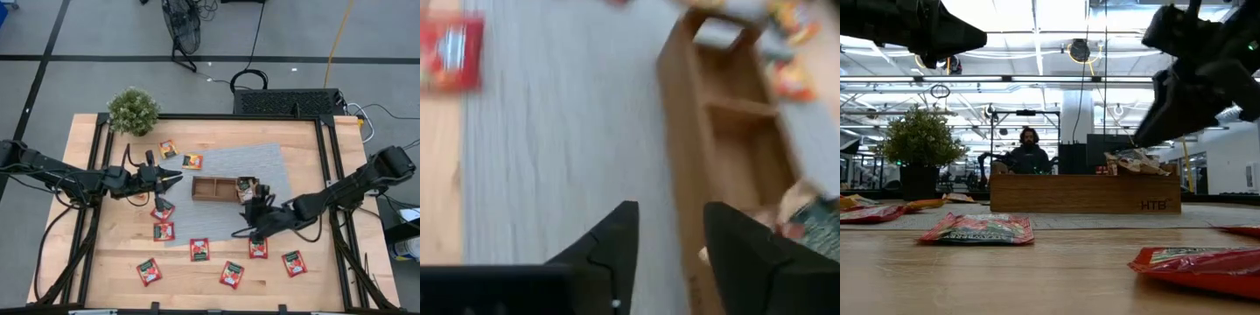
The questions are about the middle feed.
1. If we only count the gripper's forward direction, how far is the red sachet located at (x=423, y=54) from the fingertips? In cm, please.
Roughly 10.5 cm.
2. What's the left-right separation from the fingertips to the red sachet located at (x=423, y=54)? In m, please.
Roughly 0.158 m left.
